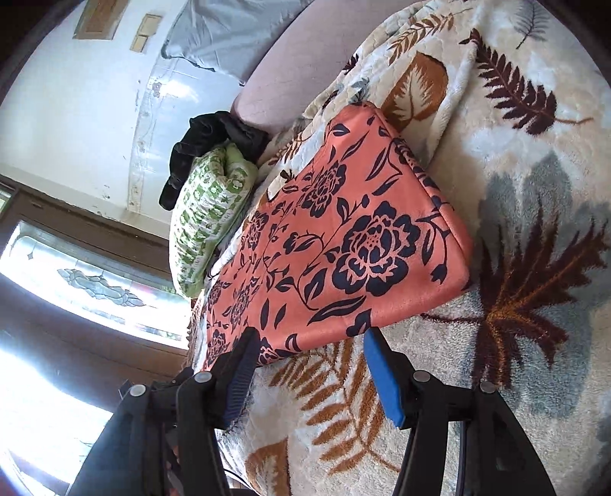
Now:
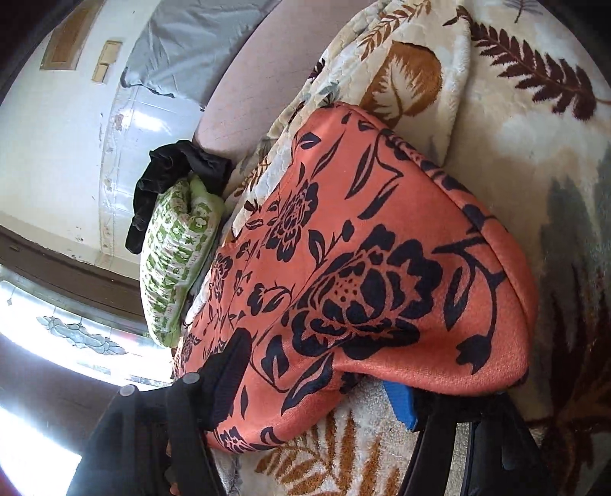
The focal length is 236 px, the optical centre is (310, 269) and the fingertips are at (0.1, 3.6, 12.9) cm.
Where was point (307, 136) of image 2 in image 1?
[338, 126]
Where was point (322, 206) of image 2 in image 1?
[348, 182]
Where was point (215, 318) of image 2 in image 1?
[247, 263]
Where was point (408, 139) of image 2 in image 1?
[411, 142]
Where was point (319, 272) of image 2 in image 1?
[346, 227]
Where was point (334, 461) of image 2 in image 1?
[337, 358]
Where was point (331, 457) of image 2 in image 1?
[335, 355]
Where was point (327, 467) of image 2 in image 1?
[331, 364]
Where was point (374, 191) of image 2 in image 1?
[383, 179]
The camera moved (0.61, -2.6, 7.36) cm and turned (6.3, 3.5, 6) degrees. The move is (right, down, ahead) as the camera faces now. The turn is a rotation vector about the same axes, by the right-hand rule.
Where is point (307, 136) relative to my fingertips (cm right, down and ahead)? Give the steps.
In image 1: (338, 126)
Lens distortion: too large to triangulate
Depth ≈ 19.6 cm
Right of the camera ≈ -0.3 cm
Down from the camera ≈ -12.5 cm
Offset = (right, down, depth) - fingertips = (-0.3, -12.5, 19.6) - (0.1, 3.6, 12.9) = (-0.4, -16.1, 6.7) cm
Between the fingers? no
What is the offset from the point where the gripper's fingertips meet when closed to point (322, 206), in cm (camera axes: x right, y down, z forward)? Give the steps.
In image 1: (348, 182)
Lens distortion: small
Without the rotation = (348, 182) rotated by (-6.3, -3.5, -6) degrees = (325, 208)
Shift in x = 325 - 322 = 3 px, too small to triangulate
Depth ≈ 15.7 cm
Right of the camera = (x - centre x) · depth / focal length = (322 - 310) · 15.7 / 236 = 0.8 cm
Down from the camera = (y - centre y) · depth / focal length = (206 - 269) · 15.7 / 236 = -4.2 cm
Offset = (right, down, depth) - fingertips = (0.8, -4.2, 15.7) - (0.1, 3.6, 12.9) = (0.7, -7.8, 2.8) cm
Between the fingers? no
